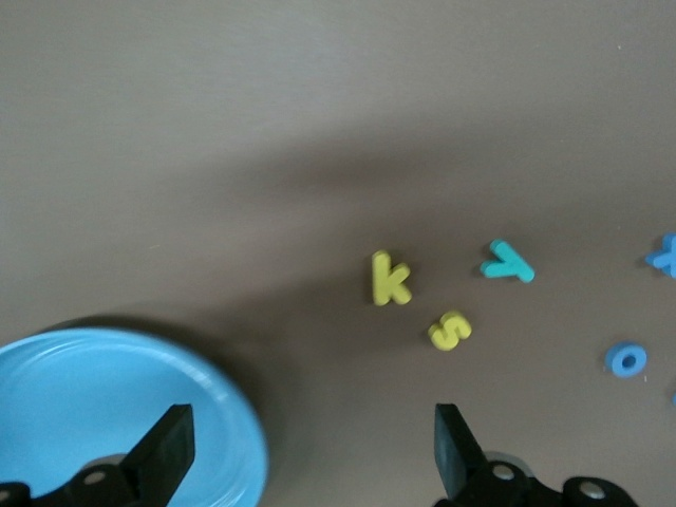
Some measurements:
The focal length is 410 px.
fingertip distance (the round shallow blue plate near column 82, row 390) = 7.3 inches
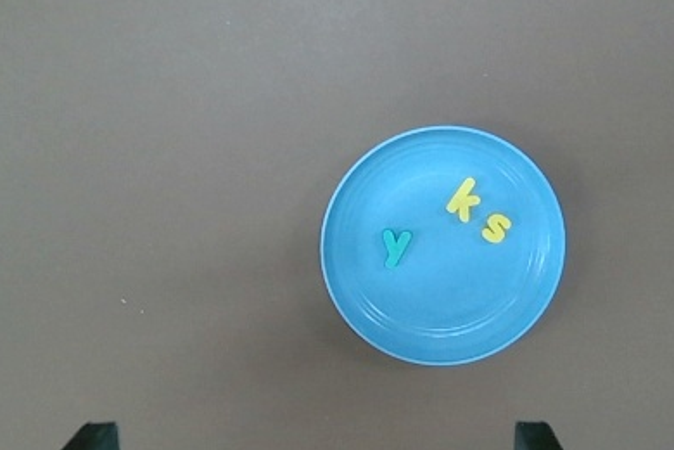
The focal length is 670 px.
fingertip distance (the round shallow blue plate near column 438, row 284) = 15.9 inches
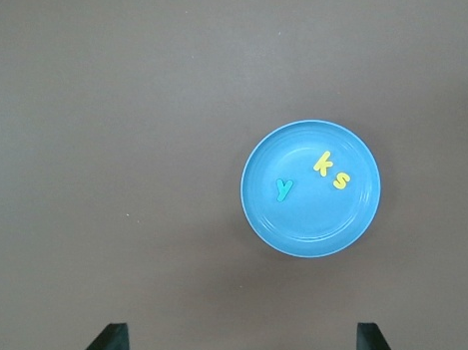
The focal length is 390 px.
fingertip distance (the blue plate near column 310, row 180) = 16.1 inches
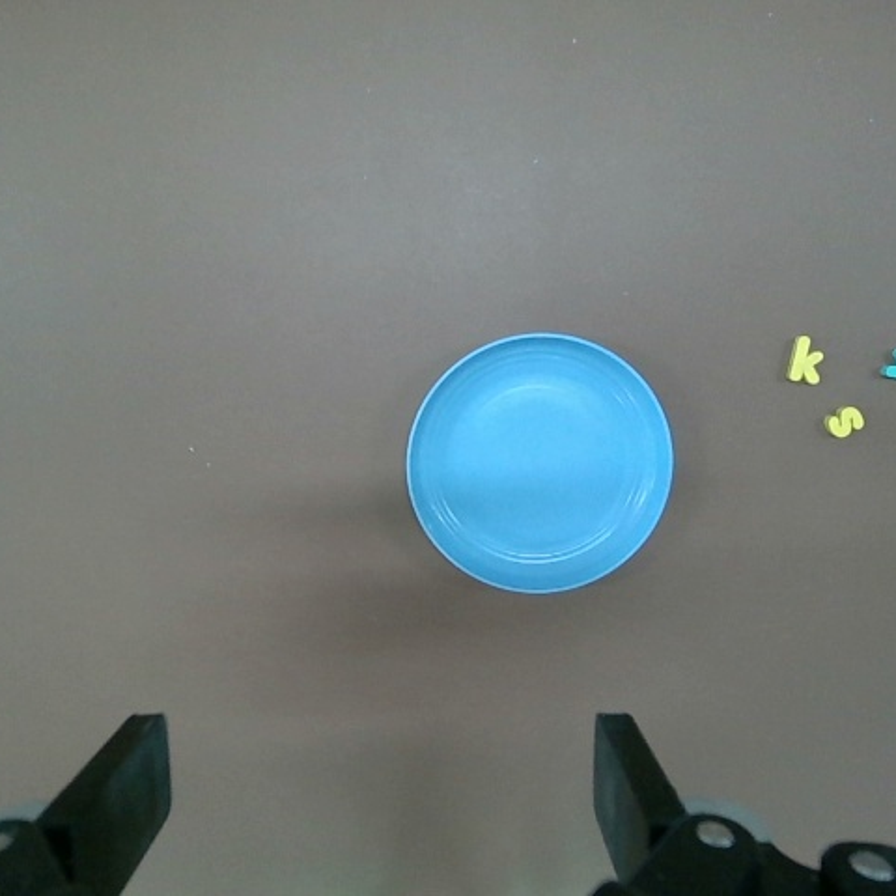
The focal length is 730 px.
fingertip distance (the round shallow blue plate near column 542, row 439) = 16.0 inches
